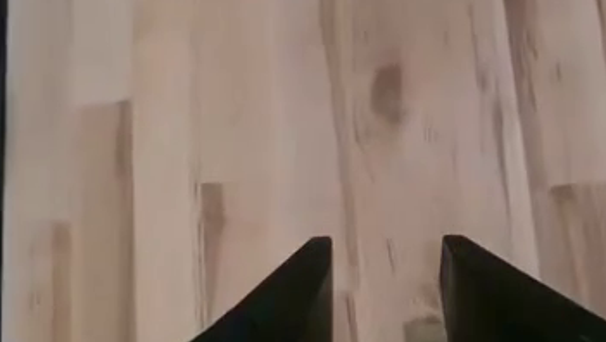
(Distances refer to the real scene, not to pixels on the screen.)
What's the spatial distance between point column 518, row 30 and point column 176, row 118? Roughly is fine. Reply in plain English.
Straight line: 193 mm.

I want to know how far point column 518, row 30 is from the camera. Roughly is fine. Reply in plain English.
274 mm, roughly.

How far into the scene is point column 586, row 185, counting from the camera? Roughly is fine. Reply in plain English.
Looks like 257 mm.

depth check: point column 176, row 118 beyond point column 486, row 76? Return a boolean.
True

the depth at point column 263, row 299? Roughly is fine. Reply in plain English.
Point column 263, row 299 sits about 78 mm away.

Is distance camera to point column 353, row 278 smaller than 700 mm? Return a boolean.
True

